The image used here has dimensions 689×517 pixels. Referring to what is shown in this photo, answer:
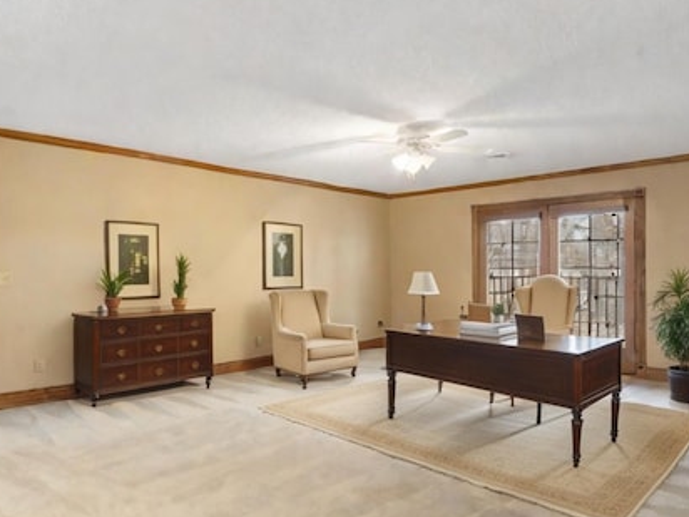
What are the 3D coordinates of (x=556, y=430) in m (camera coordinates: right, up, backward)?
(1.54, -1.28, -4.12)

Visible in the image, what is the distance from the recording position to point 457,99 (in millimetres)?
3784

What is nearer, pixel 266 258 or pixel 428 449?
pixel 428 449

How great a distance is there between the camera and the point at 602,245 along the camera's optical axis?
6497mm

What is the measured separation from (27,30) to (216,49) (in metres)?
0.96

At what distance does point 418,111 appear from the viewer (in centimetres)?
402

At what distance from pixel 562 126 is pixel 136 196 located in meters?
3.97

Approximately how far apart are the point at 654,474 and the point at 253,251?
436 centimetres

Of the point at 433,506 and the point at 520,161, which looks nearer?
the point at 433,506

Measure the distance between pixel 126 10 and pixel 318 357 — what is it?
392cm

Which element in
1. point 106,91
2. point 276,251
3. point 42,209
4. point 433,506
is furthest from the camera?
point 276,251

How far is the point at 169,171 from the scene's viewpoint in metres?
5.39

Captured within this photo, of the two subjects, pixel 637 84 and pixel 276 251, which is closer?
pixel 637 84

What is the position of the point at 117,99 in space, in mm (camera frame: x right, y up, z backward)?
(-1614, 1133, -3512)

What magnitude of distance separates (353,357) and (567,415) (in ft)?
7.00

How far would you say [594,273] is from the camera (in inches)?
258

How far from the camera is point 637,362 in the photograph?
625cm

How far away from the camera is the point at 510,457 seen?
11.6 feet

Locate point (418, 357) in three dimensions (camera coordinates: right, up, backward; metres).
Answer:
(0.56, -0.77, -4.18)

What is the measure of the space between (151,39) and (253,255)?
382cm

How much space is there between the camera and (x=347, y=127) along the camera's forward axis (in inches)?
174

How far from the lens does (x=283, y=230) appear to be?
6633 millimetres

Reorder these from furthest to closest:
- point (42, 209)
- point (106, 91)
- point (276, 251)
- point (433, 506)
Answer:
point (276, 251) > point (42, 209) > point (106, 91) > point (433, 506)
